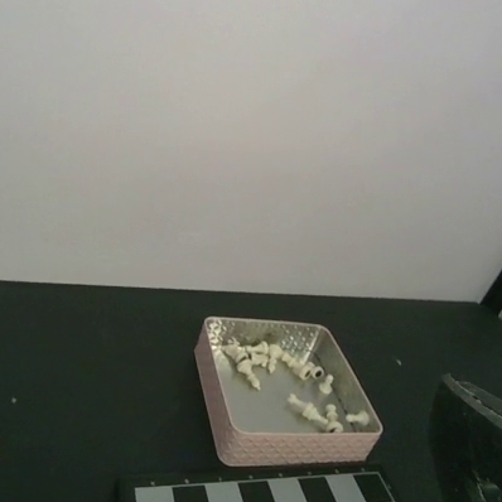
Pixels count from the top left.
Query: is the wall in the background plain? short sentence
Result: Yes, the wall is plain.
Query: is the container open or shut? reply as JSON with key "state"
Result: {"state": "open"}
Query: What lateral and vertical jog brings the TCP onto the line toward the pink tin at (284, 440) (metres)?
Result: 0.076 m to the right, then 0.316 m down.
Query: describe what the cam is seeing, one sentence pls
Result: An open pink tin holding small cream-colored chess pieces sits on a dark surface, with the edge of a black-and-white checkered board in front and a pale wall behind.
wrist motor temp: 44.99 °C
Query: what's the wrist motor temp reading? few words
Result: 44.99 °C
